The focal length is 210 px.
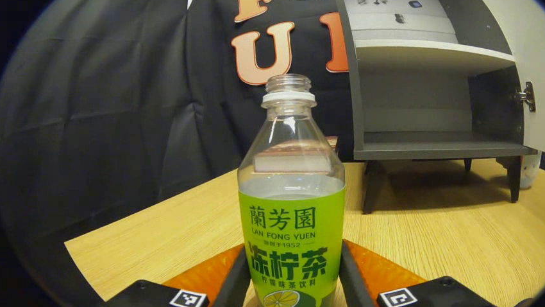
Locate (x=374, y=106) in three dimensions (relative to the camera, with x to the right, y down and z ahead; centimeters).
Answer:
(27.5, -14.6, 49.2)

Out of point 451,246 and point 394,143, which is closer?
point 451,246

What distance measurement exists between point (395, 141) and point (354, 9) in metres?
0.514

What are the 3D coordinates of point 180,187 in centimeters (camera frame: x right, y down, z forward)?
(-42.2, 17.6, 85.7)

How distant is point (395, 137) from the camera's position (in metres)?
0.387

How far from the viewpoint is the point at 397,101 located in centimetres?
46.1

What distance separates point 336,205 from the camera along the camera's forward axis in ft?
0.332

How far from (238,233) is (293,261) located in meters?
0.241

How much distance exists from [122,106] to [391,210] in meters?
0.929

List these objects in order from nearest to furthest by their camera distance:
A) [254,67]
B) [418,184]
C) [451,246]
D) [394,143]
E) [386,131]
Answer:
1. [451,246]
2. [394,143]
3. [418,184]
4. [386,131]
5. [254,67]

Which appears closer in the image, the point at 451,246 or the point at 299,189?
the point at 299,189

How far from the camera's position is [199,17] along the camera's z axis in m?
0.826

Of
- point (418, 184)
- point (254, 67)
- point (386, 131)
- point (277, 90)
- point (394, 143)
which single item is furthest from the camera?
point (254, 67)

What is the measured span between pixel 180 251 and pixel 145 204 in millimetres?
593

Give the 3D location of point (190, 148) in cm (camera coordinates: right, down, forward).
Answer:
(-39.1, -2.5, 91.4)

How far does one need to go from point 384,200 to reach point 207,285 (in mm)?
381

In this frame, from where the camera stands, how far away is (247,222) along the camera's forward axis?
0.107 m

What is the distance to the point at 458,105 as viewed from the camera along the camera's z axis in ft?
1.247

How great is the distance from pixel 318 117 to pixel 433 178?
0.475m

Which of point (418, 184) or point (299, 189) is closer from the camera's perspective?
point (299, 189)

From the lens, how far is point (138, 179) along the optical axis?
2.263ft

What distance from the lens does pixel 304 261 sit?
9.5 centimetres

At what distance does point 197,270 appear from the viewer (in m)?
0.099
